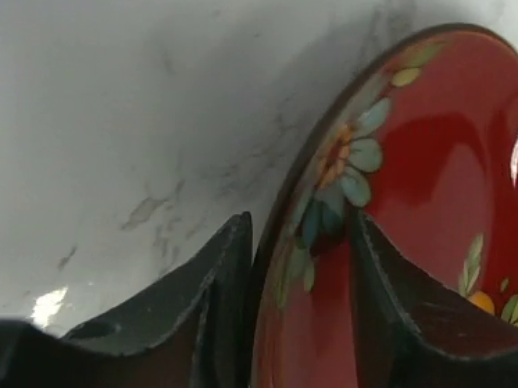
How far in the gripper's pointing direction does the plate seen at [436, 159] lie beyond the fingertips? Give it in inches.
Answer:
About 1.3 inches, forward only.
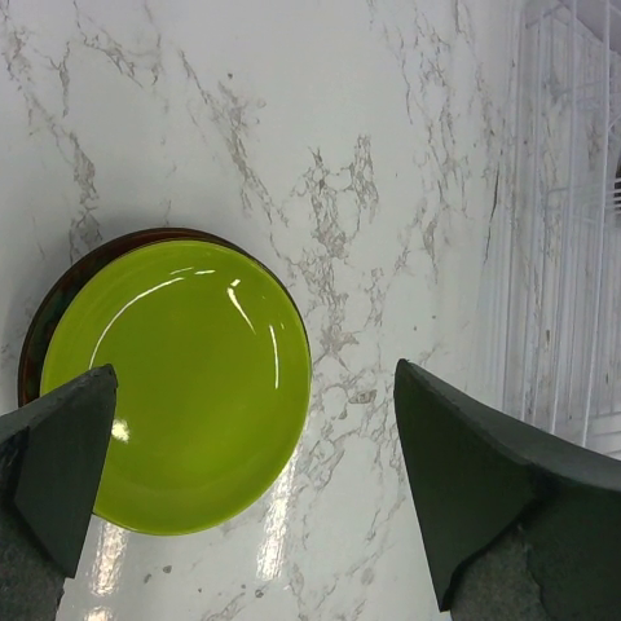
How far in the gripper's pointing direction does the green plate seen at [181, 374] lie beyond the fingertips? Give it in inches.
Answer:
About 2.9 inches, forward only.
